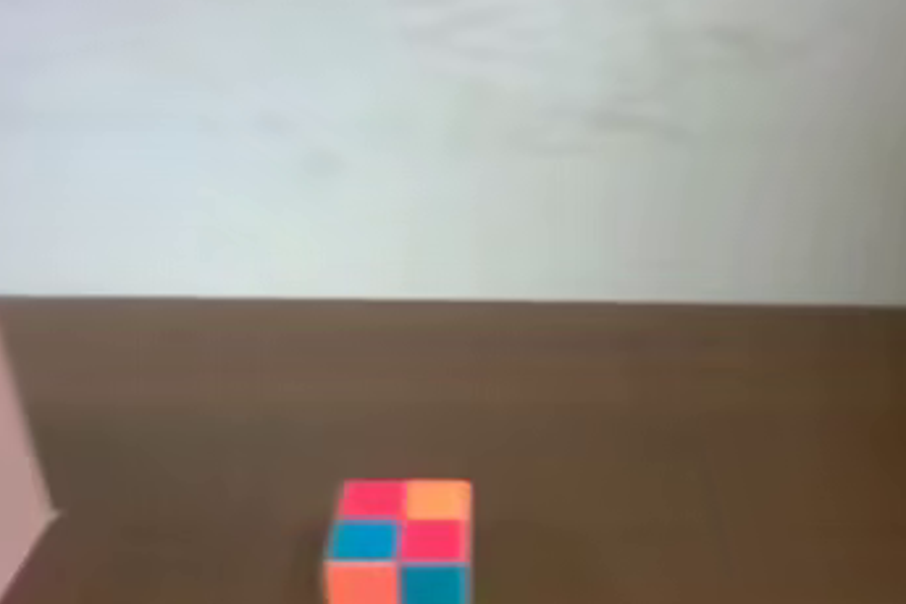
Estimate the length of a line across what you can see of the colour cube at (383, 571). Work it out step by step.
Actual span ≈ 5.1 cm
Edges: (326, 571), (468, 571)
Apparent span = 468 - 326 = 142 px
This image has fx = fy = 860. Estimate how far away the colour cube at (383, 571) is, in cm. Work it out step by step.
Distance = focal length · actual span / apparent span = 860 · 5.1 / 142 = 30.9 cm
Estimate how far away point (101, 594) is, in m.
0.352
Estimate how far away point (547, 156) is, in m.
0.585
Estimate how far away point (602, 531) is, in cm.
40.3
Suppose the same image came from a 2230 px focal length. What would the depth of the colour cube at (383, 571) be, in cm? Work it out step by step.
Distance = focal length · actual span / apparent span = 2230 · 5.1 / 142 = 80.1 cm
